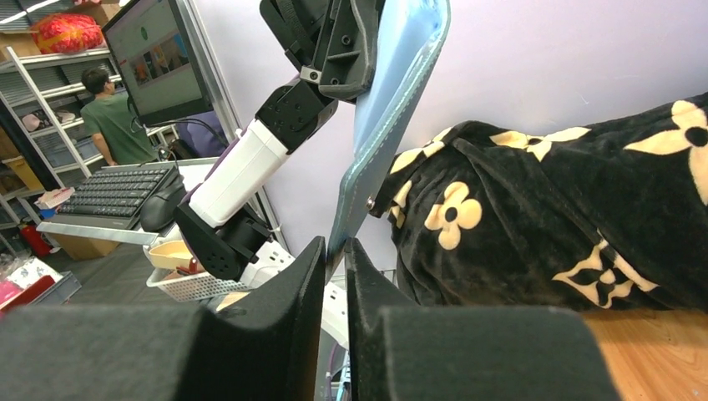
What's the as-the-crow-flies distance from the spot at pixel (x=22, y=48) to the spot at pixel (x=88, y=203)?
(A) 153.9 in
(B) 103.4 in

A

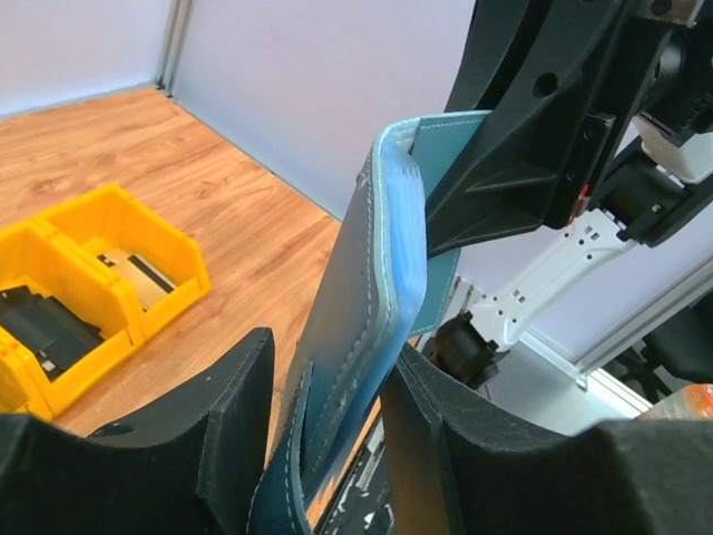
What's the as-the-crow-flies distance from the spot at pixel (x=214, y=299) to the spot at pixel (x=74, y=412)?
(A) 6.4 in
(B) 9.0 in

B

